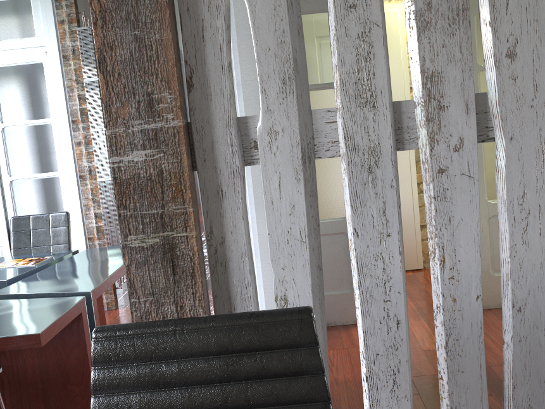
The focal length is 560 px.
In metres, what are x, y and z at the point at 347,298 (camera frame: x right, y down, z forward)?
(0.51, 0.63, 3.77)

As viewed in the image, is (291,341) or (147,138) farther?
(147,138)

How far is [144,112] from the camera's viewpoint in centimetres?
128

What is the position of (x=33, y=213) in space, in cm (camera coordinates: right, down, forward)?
(-210, 8, 500)

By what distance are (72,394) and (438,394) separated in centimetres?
176

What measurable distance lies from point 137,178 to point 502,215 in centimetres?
87

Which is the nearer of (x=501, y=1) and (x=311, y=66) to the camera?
(x=501, y=1)

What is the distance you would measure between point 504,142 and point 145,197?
0.85 metres

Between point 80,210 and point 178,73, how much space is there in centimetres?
360

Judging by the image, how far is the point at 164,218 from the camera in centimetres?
131

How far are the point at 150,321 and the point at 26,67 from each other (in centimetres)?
443

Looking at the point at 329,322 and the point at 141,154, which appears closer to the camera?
the point at 141,154

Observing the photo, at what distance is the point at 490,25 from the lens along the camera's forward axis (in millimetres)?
1272

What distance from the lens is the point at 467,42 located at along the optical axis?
128 centimetres

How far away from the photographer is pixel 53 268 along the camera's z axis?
340cm

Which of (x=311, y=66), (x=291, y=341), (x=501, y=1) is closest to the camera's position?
(x=291, y=341)

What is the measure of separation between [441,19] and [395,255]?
0.56 metres

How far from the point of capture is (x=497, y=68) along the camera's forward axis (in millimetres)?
1285

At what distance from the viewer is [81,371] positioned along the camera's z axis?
270 cm

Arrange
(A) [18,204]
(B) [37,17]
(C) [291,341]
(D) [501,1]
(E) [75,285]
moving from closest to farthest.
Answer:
(C) [291,341] < (D) [501,1] < (E) [75,285] < (B) [37,17] < (A) [18,204]

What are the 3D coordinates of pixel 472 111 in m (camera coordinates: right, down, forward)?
(0.47, -0.22, 1.30)

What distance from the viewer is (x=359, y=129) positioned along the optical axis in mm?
1315

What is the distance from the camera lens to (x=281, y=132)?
1322 mm
